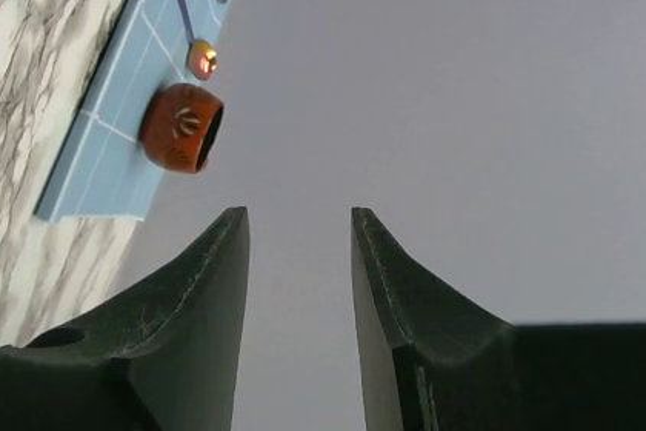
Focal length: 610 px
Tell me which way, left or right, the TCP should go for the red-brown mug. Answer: left
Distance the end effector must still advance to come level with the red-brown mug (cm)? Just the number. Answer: 27.7
